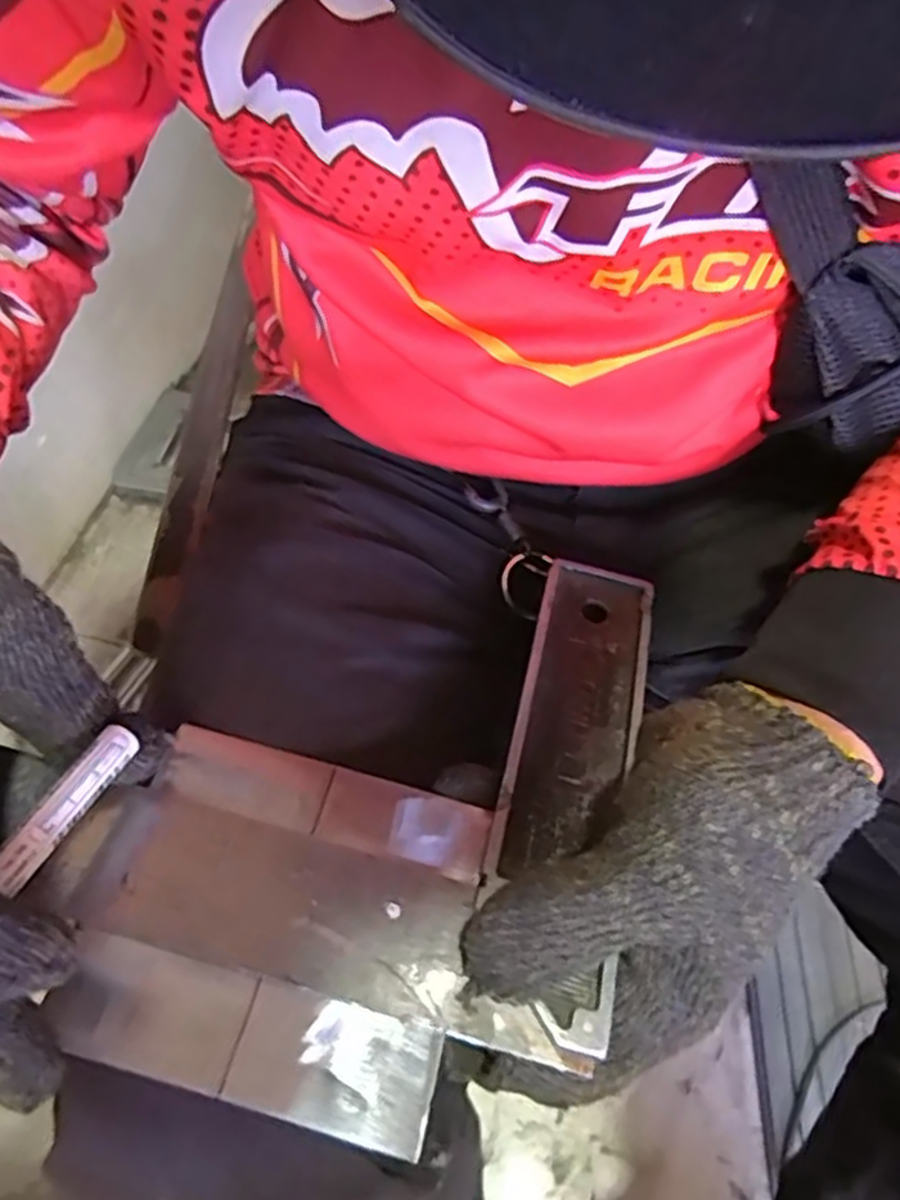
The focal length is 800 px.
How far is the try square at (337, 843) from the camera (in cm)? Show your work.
Edge pixels: (41, 898), (645, 586)
Real size ≈ 24.7 cm
Size in the image = √((645 - 41)² + (898 - 586)²) = 680 px
Depth = focal length · real size / size in the image = 800 · 24.7 / 680 = 29.1 cm
